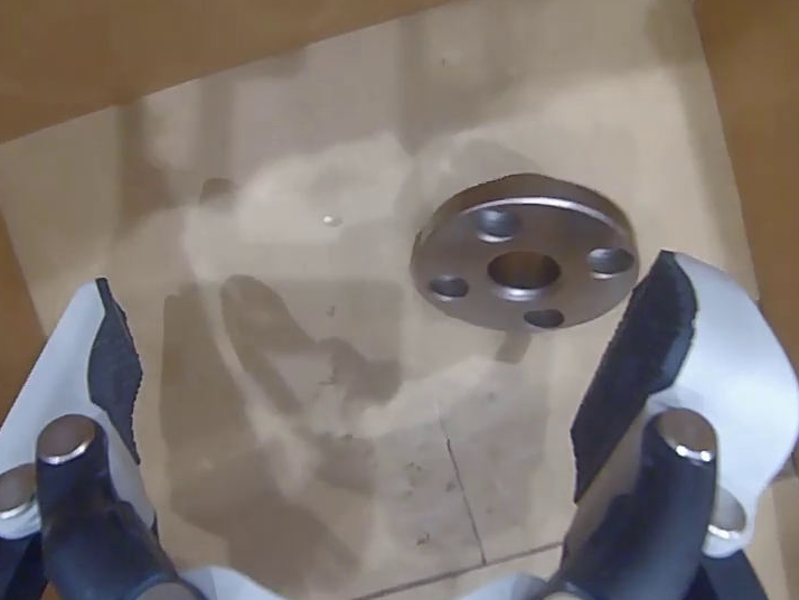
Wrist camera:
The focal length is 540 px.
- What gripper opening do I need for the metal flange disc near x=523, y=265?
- I'd estimate 5.6 centimeters.
